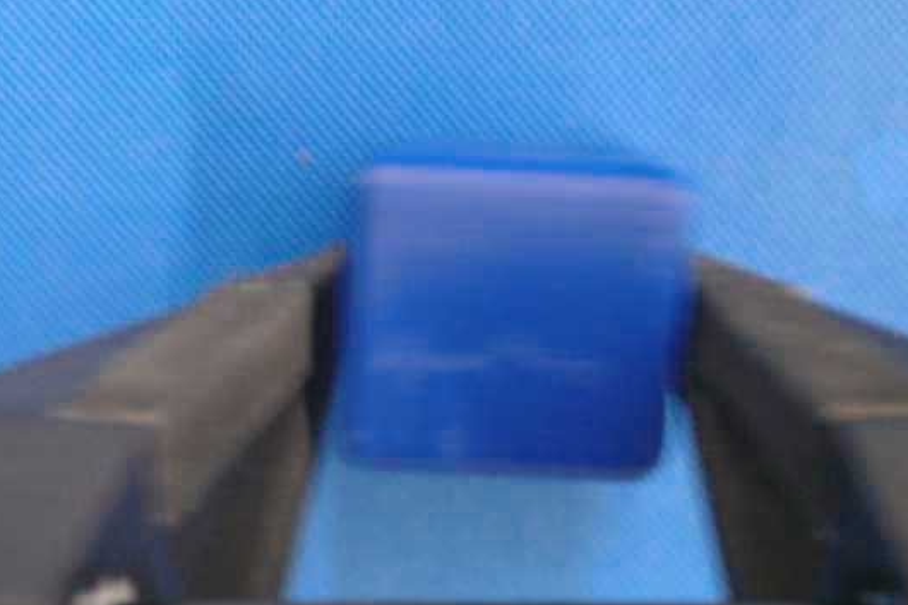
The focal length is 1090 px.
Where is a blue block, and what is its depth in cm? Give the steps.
Position in the image: (519, 285)
Edge pixels: (347, 307), (685, 316)
Size in the image = sqrt((685 - 347)^2 + (316 - 307)^2) = 338 px
Actual size: about 4.2 cm
Depth = focal length * actual size / size in the image = 1090 * 4.2 / 338 = 13.5 cm
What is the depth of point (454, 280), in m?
0.14
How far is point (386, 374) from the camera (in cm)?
13.6
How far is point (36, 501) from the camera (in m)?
0.09
